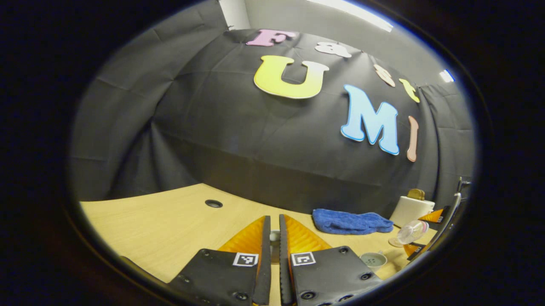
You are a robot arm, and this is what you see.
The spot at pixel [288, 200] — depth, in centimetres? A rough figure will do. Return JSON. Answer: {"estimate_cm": 52}
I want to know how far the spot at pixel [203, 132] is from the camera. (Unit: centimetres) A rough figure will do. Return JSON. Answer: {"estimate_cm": 52}
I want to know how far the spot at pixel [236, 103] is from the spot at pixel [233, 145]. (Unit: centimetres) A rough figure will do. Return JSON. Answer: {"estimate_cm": 21}
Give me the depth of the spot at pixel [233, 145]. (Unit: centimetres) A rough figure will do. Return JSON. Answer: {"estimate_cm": 52}
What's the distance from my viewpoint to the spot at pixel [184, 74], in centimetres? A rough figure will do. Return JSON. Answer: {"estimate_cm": 52}
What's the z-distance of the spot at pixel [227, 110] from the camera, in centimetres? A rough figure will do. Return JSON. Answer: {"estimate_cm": 52}
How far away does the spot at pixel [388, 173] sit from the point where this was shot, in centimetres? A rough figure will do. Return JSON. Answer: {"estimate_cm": 49}
